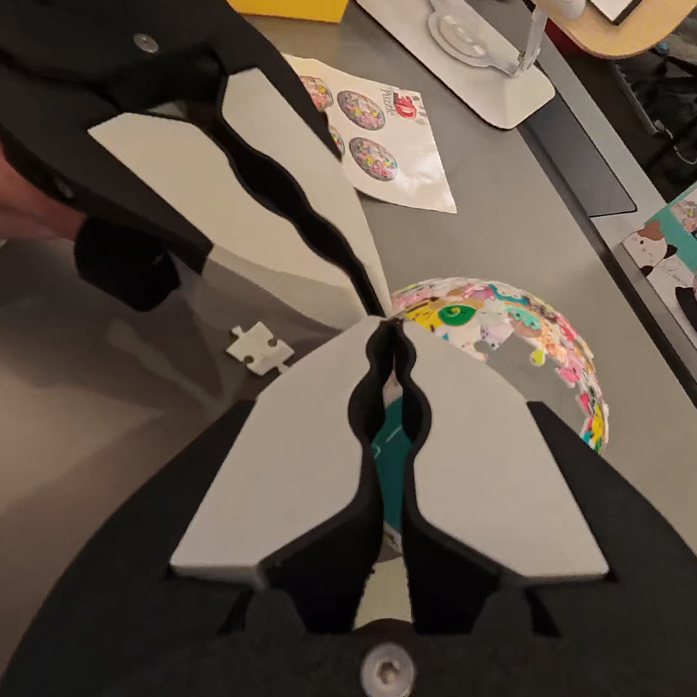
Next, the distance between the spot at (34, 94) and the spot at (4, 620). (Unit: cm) 19.0cm
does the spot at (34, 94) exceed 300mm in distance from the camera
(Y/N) N
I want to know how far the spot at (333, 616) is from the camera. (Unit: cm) 21.5cm
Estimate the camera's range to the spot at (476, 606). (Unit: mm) 66mm
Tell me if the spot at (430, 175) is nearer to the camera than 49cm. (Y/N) Y
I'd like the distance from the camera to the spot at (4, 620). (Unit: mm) 188mm
